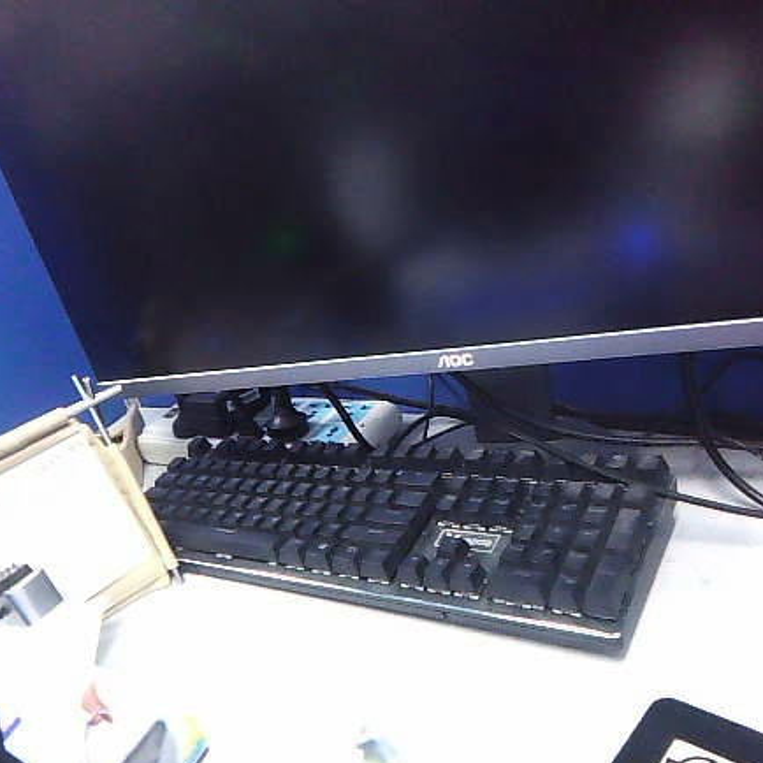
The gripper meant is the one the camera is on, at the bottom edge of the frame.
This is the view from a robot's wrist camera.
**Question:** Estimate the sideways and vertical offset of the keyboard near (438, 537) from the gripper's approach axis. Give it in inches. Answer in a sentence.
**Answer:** To center the keyboard near (438, 537) on the tool axis, the gripper moves 2.8 inches right and 10.2 inches down.

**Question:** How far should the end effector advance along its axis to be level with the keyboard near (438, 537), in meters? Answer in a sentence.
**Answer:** The approach depth from the fingertips to the keyboard near (438, 537) is about 0.347 meters.

